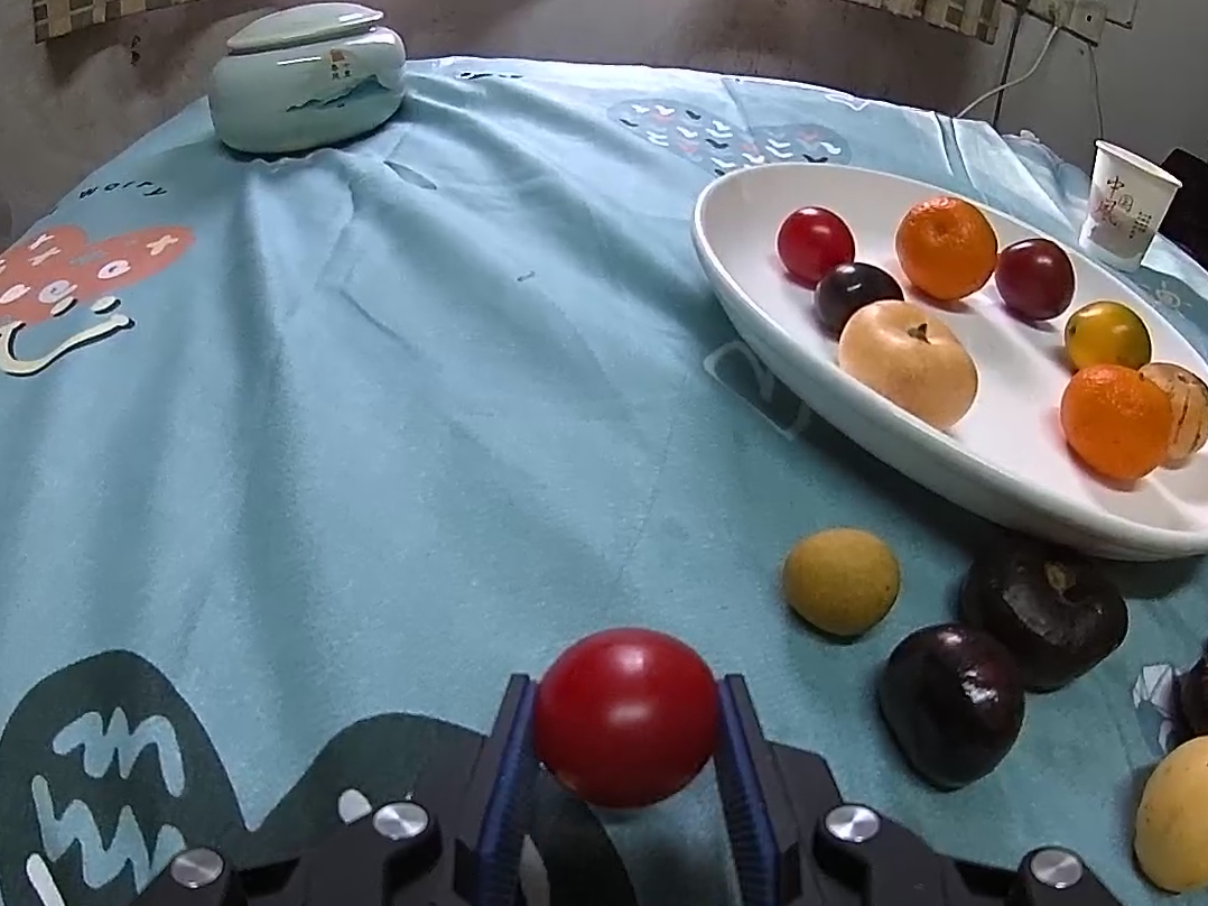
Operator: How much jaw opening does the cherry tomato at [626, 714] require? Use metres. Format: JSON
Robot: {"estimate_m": 0.030}
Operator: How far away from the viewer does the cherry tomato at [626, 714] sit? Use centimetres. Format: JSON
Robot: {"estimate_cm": 10.3}
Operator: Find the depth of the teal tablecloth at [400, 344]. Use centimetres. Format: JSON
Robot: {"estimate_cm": 21.6}
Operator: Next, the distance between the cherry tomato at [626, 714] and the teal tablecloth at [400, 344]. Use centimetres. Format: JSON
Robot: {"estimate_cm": 16.1}
